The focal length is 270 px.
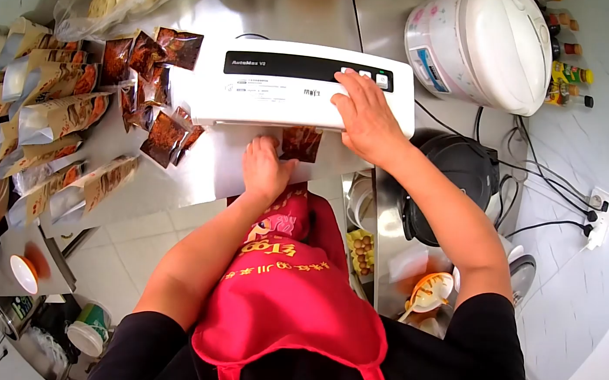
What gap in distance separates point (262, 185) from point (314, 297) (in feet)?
0.79

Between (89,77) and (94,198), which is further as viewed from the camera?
(89,77)

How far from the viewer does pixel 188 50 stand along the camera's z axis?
17.67 inches

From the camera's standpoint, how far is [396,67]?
428mm

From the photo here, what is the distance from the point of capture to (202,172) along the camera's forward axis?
0.55 meters

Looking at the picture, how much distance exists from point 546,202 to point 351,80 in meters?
0.82

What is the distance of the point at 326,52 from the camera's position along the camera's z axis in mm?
413

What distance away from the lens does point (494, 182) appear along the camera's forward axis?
1.893 ft

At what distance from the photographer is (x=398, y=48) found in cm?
51.3

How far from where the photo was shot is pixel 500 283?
0.886 feet

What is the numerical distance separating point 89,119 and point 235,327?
47.9 centimetres

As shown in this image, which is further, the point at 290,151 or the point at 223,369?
the point at 290,151

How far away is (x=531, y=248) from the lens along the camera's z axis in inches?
27.67

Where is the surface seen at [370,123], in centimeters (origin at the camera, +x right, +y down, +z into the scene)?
(9.5, -9.7, 36.8)

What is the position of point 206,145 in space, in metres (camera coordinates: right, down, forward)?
(-0.208, -0.095, 0.535)

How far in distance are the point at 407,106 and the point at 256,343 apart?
0.43m

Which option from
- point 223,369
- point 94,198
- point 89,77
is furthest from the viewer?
point 89,77

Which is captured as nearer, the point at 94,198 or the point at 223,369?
the point at 223,369

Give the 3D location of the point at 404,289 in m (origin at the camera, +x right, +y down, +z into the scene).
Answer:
(0.318, 0.316, 0.764)

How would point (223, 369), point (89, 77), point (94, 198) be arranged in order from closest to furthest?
point (223, 369) → point (94, 198) → point (89, 77)

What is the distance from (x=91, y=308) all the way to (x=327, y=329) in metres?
2.08

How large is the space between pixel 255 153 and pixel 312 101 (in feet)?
0.51

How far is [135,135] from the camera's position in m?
0.49
